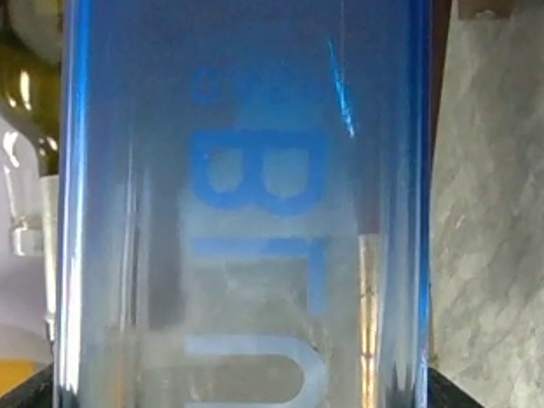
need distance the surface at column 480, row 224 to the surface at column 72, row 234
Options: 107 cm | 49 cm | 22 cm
22 cm
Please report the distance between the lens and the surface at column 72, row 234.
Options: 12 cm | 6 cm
12 cm
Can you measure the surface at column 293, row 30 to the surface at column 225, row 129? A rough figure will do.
2 cm
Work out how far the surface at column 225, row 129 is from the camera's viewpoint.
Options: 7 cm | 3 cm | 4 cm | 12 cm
12 cm
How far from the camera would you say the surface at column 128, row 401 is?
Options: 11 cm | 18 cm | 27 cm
11 cm
